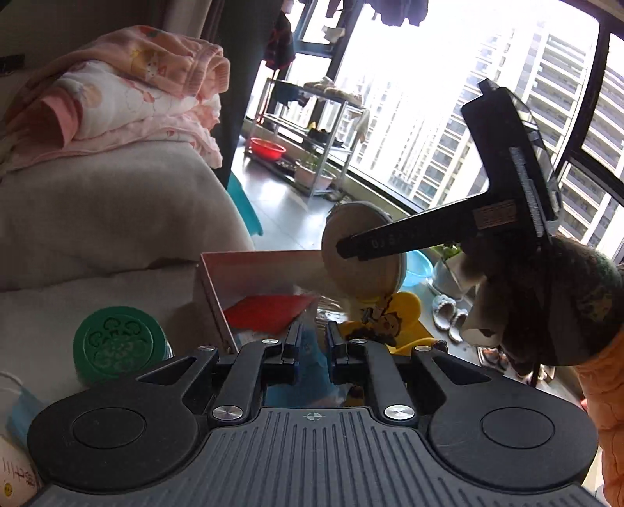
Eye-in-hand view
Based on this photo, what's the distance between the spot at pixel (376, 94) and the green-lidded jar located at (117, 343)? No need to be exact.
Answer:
98 inches
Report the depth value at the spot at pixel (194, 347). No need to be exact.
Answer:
10 inches
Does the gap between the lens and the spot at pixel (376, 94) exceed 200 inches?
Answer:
No
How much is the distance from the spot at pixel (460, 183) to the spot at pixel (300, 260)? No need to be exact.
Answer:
80 inches
